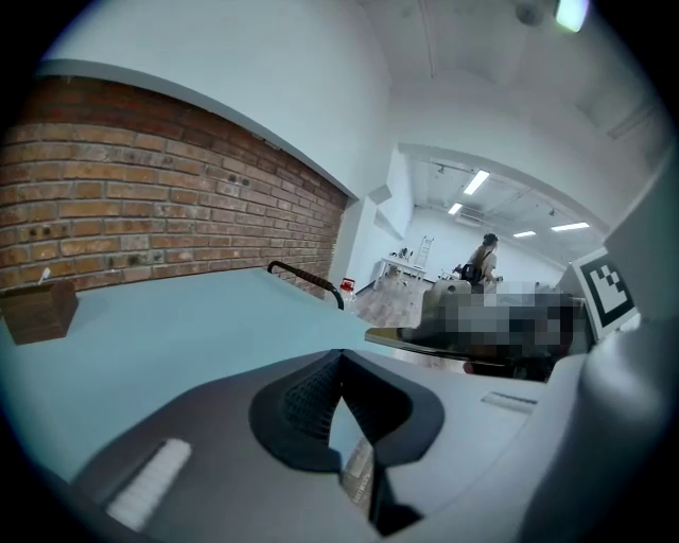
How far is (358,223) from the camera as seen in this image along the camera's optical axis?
1.51 meters

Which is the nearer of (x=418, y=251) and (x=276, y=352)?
(x=276, y=352)

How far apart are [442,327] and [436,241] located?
5.62 metres

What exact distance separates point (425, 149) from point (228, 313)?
78.62 inches

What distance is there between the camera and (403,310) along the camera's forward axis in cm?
275.9

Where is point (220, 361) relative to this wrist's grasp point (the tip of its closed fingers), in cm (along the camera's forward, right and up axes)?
(15.8, -25.6, -14.3)

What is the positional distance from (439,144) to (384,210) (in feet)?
3.78

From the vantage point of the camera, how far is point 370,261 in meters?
2.99

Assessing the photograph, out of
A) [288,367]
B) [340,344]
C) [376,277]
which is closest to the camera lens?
[288,367]

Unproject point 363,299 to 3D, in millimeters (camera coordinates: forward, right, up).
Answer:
(2777, 472, -538)

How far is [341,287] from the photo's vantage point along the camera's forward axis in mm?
1213

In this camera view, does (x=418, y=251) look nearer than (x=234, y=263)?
No

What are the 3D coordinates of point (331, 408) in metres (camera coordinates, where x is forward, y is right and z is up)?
(0.087, -0.003, -0.094)

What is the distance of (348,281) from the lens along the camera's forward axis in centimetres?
125.9

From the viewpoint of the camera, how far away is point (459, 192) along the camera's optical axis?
362.7 centimetres

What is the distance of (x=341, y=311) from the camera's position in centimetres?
63.6

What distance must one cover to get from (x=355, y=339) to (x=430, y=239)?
5345mm

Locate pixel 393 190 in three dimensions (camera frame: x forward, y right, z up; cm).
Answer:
(161.3, 62.5, 87.8)

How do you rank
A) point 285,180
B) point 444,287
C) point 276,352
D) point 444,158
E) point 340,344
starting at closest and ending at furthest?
point 444,287 < point 276,352 < point 340,344 < point 285,180 < point 444,158

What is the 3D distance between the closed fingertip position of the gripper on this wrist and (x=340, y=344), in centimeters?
37.1

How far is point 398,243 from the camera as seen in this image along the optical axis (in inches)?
194.90

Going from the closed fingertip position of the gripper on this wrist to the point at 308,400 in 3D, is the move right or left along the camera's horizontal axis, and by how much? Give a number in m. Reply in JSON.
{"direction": "left", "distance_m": 0.023}

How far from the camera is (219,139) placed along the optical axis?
448 millimetres

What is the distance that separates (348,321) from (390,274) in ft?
16.20

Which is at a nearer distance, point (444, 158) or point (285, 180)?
point (285, 180)

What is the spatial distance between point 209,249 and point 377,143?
1650 mm

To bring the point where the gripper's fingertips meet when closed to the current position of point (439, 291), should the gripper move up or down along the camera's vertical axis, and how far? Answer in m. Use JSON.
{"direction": "up", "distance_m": 0.032}
